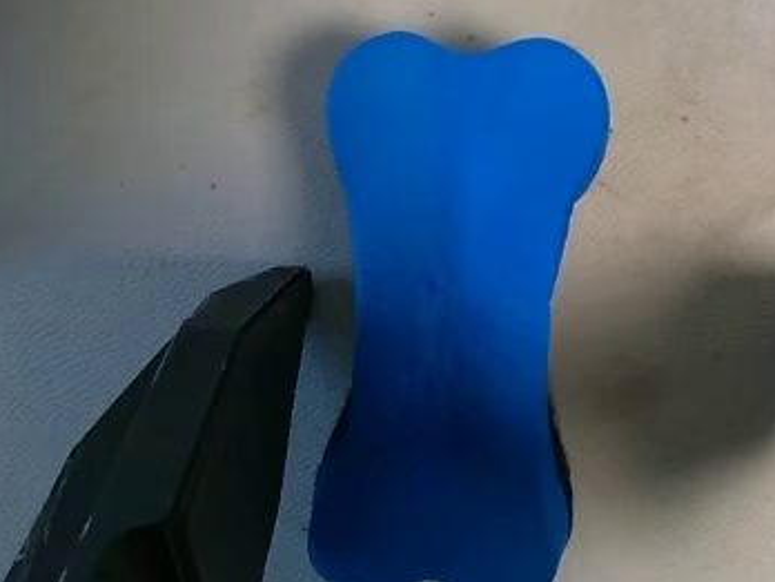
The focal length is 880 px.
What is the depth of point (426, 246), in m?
0.118
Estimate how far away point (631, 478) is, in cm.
13.8
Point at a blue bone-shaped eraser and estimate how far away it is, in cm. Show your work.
Position in the image: (453, 311)
Endpoints: (422, 580), (474, 49)
Size in the image = sqrt((474 - 422)^2 + (580 - 49)^2) = 534 px
True size ≈ 7.4 cm
Distance from the camera = focal length * true size / size in the image = 880 * 7.4 / 534 = 12.2 cm
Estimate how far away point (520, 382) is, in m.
0.120
